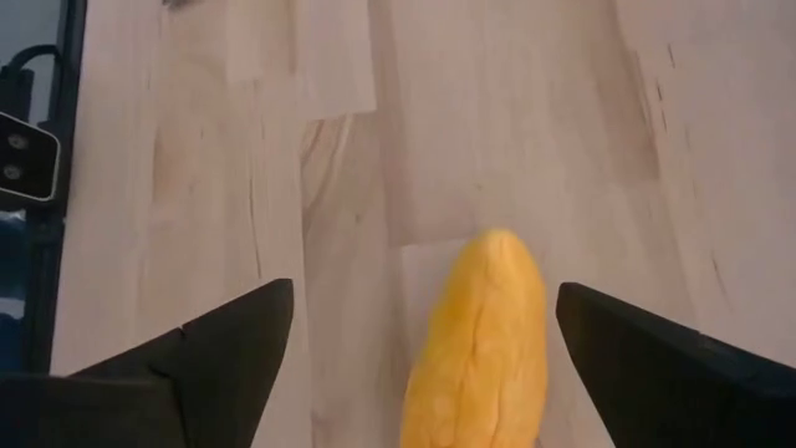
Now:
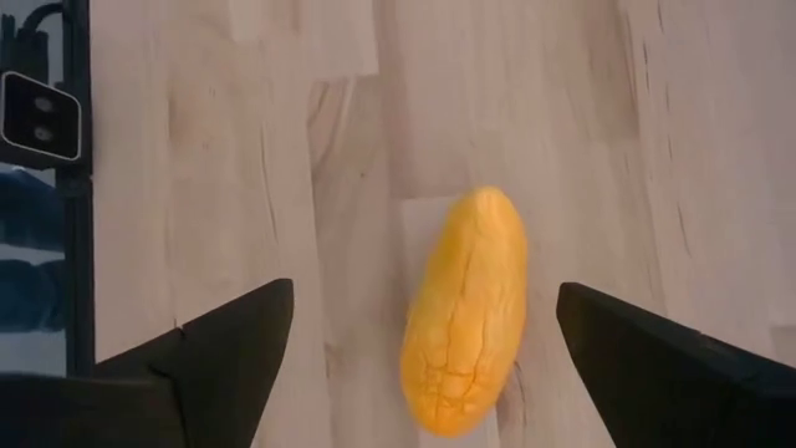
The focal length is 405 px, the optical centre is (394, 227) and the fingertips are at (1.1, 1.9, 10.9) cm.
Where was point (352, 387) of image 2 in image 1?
out of view
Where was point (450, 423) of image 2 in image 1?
out of view
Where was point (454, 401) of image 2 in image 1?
out of view
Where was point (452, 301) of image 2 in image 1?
[461, 365]
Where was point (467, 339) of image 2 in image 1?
[480, 411]
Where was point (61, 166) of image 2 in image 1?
[32, 207]
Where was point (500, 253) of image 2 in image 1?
[516, 306]
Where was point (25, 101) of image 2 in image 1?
out of view
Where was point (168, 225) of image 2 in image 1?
[143, 273]
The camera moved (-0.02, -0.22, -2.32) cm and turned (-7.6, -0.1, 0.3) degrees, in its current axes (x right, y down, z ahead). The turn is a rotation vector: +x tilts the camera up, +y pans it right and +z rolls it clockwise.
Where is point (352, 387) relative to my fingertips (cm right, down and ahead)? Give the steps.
In image 1: out of view, so can't triangulate
Estimated depth: about 22.8 cm
Right of the camera = (x - centre x) * depth / focal length = (352 - 394) * 22.8 / 405 = -2.4 cm
Down from the camera = (y - centre y) * depth / focal length = (387 - 227) * 22.8 / 405 = 9.0 cm
Offset = (right, down, depth) - fingertips = (-2.4, 9.0, 22.8) - (1.1, 1.9, 10.9) = (-3.5, 7.1, 11.9) cm
Between the fingers? no
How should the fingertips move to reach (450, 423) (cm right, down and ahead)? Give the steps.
In image 1: out of view, so can't triangulate
Estimated depth: about 17.7 cm
Right of the camera = (x - centre x) * depth / focal length = (450 - 394) * 17.7 / 405 = 2.4 cm
Down from the camera = (y - centre y) * depth / focal length = (423 - 227) * 17.7 / 405 = 8.6 cm
Offset = (right, down, depth) - fingertips = (2.4, 8.6, 17.7) - (1.1, 1.9, 10.9) = (1.3, 6.7, 6.8) cm
Between the fingers? no
